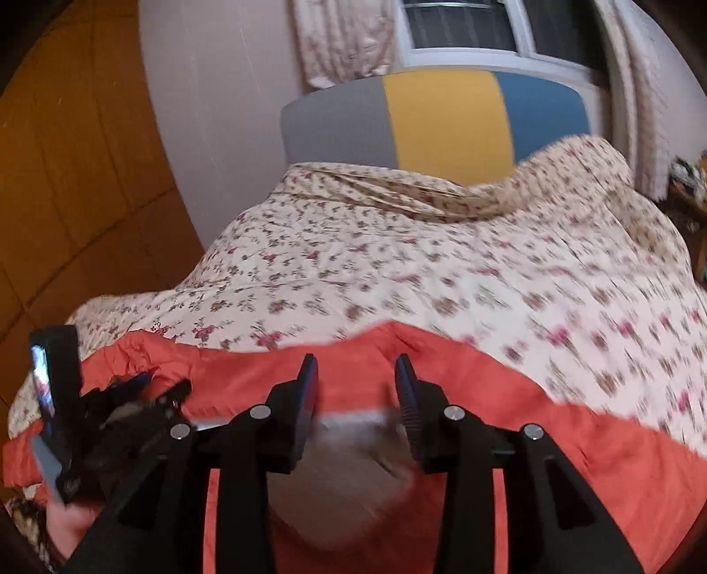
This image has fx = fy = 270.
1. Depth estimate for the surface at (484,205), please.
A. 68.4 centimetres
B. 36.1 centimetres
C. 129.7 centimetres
A. 68.4 centimetres
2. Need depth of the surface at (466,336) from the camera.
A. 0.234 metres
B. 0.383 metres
A. 0.234 metres
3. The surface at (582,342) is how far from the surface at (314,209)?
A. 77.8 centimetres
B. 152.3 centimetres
A. 77.8 centimetres
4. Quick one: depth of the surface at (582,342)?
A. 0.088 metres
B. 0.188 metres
B. 0.188 metres
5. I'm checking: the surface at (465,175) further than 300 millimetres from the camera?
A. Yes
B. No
A. Yes
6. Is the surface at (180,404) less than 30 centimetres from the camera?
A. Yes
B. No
A. Yes
